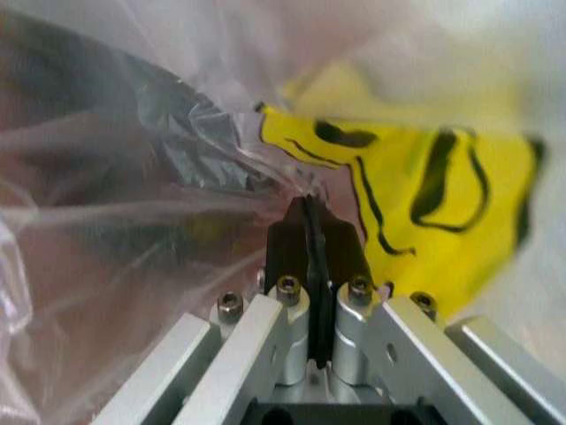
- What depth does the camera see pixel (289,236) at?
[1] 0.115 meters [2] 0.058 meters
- [1] 0.115 meters
